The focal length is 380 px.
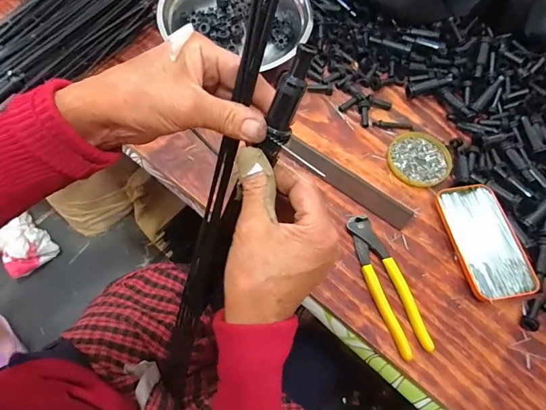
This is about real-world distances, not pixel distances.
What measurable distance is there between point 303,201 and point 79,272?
117.5 centimetres

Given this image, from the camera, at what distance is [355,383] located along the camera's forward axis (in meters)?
1.066

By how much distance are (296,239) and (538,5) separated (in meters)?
0.586

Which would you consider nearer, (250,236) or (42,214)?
(250,236)

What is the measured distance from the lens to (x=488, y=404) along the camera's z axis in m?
0.387

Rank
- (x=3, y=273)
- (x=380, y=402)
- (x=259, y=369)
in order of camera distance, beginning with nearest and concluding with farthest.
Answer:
(x=259, y=369), (x=380, y=402), (x=3, y=273)

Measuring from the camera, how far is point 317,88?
22.64 inches

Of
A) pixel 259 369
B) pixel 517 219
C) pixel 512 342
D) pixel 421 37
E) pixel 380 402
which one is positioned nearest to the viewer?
pixel 259 369

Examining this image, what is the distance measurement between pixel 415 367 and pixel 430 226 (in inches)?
6.84

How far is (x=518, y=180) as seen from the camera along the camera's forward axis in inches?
19.52

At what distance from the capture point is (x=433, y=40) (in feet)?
1.988

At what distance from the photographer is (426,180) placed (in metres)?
0.509

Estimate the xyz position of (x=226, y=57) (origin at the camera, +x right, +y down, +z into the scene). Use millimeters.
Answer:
(-33, -104, 264)

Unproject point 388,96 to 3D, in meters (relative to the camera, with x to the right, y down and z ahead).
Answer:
(0.180, -0.170, 0.588)

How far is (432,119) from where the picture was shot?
571mm

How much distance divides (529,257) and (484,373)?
15.1 cm

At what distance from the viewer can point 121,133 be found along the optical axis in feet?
0.876

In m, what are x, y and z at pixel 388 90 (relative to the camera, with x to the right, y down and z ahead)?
(0.181, -0.179, 0.590)

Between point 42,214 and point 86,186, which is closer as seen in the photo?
point 86,186

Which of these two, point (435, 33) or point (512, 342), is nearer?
point (512, 342)

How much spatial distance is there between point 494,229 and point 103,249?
3.745ft

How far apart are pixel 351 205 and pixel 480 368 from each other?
229mm

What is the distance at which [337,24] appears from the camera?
63.2 centimetres
